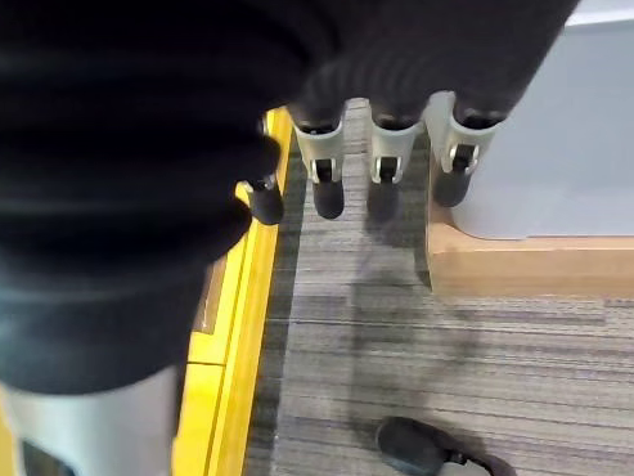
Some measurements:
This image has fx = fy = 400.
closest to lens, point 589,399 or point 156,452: Point 156,452.
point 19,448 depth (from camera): 2.4 inches.
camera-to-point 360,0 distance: 2.6 inches.
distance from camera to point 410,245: 26.5 inches.
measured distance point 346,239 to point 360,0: 25.4 inches.
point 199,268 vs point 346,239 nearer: Point 199,268.
